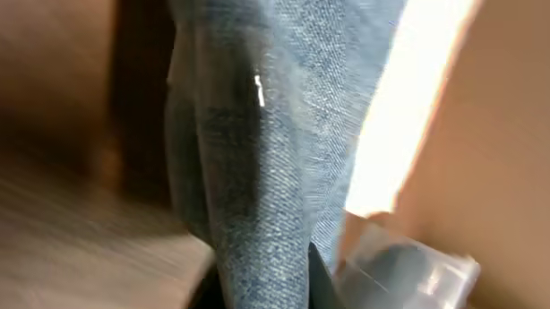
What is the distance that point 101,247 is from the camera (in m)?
0.14

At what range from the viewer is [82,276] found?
0.14 metres

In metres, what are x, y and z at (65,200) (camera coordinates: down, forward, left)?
(0.019, 0.122, 0.089)

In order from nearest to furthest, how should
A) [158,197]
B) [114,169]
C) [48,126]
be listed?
[48,126] → [114,169] → [158,197]

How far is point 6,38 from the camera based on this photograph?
9.2 cm

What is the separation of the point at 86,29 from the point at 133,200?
7.9 centimetres

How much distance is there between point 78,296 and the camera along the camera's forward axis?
0.14m

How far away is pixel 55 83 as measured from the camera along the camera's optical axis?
0.347 ft

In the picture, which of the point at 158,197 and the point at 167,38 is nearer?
the point at 167,38

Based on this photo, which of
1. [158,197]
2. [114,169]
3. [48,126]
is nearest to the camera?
[48,126]

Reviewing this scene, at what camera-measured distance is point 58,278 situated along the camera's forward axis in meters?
0.13

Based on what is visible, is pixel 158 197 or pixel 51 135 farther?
pixel 158 197

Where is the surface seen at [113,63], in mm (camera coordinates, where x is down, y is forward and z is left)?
(-37, 116, 65)

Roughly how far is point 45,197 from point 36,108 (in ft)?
0.12

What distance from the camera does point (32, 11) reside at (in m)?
0.09

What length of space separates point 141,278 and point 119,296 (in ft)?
0.04

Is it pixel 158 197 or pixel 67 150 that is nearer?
pixel 67 150

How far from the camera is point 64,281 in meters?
0.13

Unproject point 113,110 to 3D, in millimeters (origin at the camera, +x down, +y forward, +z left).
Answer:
(-19, 123, 69)

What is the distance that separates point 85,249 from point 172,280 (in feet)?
0.21

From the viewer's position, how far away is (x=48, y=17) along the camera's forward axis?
97 millimetres
